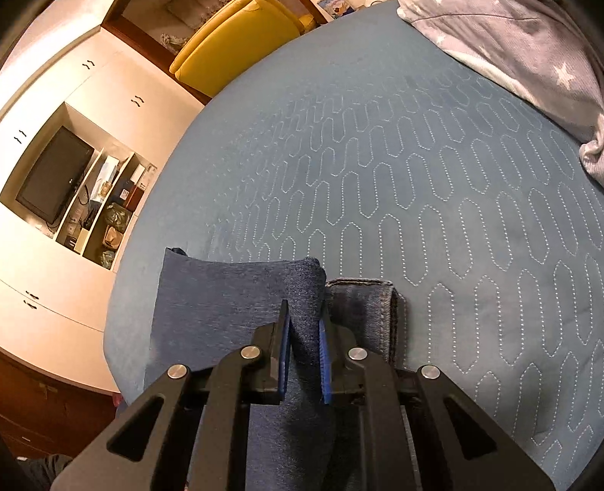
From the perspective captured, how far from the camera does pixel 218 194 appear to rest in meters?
0.438

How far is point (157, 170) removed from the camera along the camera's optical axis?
1863 mm

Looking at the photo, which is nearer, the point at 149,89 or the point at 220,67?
the point at 220,67

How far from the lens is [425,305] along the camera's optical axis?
15.0 cm

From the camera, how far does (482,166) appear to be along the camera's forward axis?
160 millimetres

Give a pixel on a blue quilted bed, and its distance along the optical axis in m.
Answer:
(417,168), 0.203 m

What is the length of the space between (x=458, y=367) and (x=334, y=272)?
0.435 ft

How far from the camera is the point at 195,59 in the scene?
3.598 feet

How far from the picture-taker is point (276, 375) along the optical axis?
0.069 metres

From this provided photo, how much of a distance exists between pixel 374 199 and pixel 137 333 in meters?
0.571

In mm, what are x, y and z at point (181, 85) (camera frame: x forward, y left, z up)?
(2007, 1384, 1842)

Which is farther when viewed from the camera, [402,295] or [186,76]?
[186,76]

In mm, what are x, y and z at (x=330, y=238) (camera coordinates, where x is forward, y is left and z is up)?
(229, -27, 7)

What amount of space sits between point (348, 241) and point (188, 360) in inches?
7.62

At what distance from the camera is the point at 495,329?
0.111 meters

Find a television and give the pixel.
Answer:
[53, 175]

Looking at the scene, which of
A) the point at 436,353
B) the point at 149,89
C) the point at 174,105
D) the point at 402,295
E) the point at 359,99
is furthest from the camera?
the point at 174,105

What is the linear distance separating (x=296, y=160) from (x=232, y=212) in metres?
0.131

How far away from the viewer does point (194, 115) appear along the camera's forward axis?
2.223 metres

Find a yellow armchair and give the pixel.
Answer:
[241,37]
